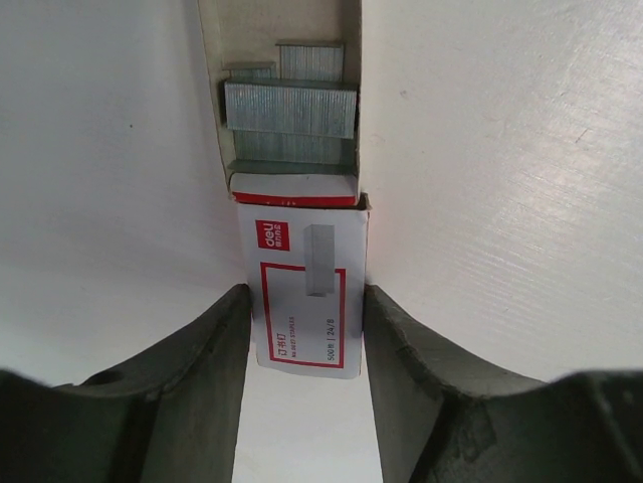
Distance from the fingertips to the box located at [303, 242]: 3 cm.
